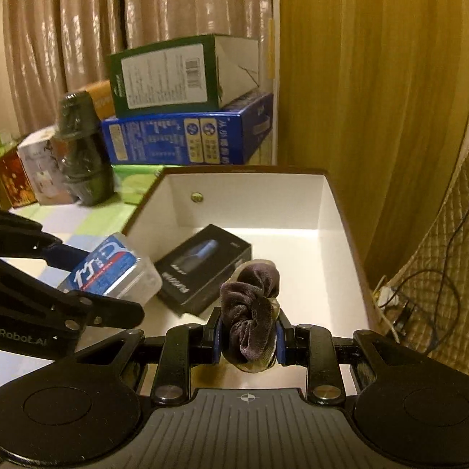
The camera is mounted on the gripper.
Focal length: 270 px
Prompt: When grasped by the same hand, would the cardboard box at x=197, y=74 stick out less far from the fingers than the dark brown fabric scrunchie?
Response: no

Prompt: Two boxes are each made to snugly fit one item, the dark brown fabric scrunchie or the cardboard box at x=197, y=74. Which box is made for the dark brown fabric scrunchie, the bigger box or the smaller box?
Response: the smaller box

